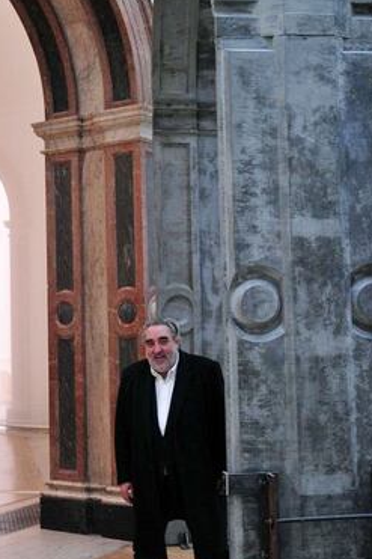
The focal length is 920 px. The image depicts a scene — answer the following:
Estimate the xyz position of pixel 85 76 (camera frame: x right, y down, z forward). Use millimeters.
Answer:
(-759, -1531, 6816)

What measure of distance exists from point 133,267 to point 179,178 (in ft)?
3.12

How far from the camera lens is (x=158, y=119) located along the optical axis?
19.0 feet

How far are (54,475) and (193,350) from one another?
1628mm

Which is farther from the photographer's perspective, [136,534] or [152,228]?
[152,228]

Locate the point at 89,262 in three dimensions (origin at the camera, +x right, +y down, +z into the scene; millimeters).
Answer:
(-716, -123, 6773)

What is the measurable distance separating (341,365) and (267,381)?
1.06 feet

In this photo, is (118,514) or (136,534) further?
(118,514)

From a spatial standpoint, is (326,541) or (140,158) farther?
(140,158)

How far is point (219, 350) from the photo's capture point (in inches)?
239

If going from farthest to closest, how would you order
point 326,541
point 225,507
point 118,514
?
point 118,514
point 225,507
point 326,541

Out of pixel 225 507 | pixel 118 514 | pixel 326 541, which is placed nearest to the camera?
pixel 326 541

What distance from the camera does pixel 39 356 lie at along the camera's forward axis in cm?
1173

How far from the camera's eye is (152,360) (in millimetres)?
4270

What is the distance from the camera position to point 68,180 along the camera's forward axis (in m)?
6.82

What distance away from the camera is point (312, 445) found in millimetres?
3898

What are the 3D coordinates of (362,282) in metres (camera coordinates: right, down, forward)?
(0.76, 0.01, 3.98)

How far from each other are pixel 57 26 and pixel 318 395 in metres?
3.98

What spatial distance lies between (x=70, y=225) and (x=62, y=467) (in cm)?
180

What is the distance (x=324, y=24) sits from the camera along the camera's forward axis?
394cm

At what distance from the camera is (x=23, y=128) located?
12.0m

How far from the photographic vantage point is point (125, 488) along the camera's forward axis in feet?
14.0

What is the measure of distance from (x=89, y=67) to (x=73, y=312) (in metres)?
1.84
